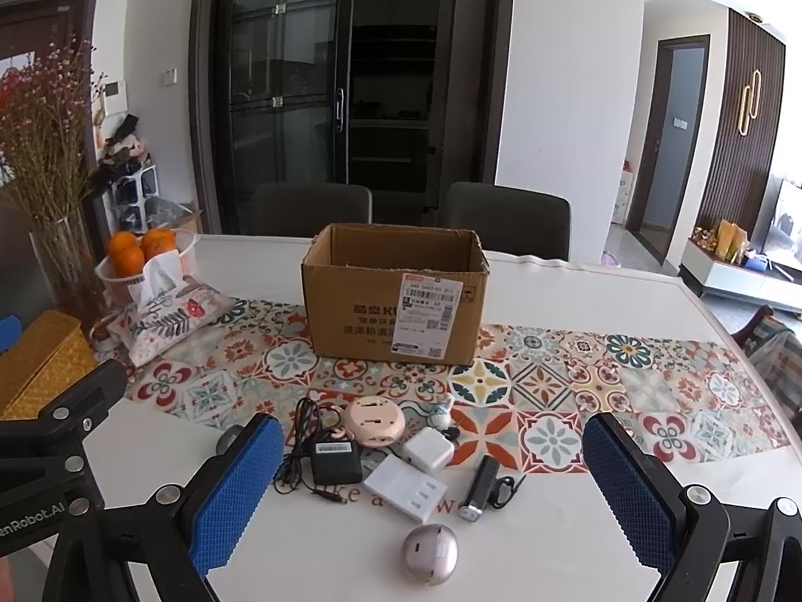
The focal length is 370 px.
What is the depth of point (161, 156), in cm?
153.5
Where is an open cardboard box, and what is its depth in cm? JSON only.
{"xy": [394, 298], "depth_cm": 46.2}
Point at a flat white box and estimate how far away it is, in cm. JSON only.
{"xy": [406, 489], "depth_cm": 34.7}
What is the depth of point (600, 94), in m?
1.301
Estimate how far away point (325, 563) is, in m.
0.281
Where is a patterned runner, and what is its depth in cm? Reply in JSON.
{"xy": [547, 378], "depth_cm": 52.1}
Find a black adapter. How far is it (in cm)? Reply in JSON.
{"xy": [337, 464], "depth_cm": 35.2}
